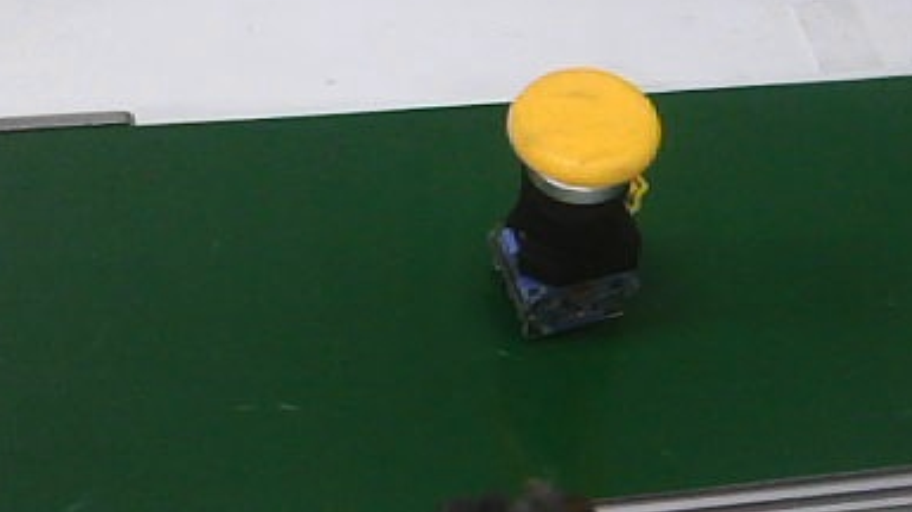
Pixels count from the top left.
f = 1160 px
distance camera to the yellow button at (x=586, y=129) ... 28.3 cm
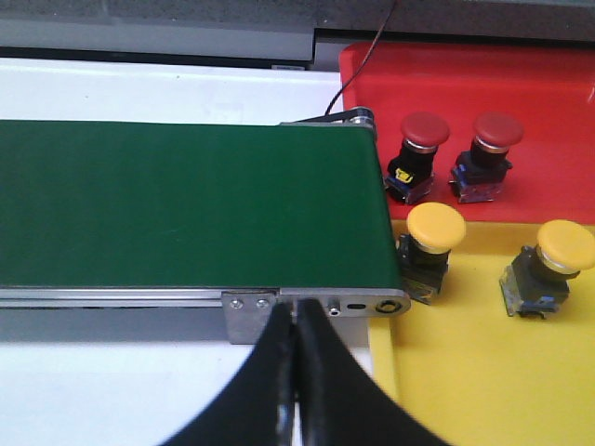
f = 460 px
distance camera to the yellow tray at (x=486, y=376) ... 31.1 cm
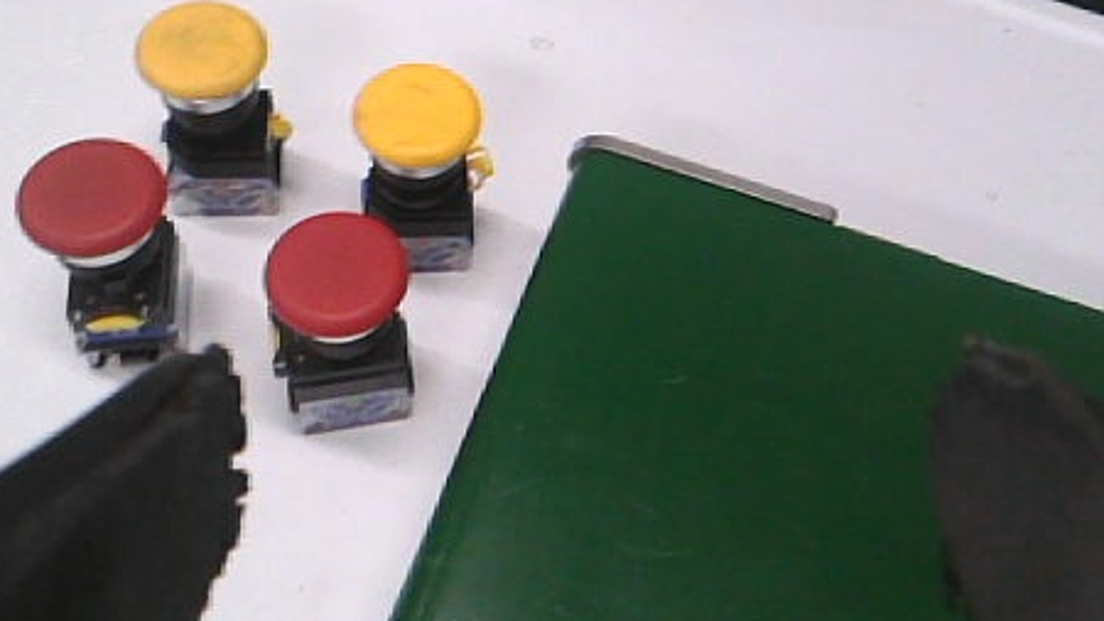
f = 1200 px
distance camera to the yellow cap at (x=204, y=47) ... 36.3 cm
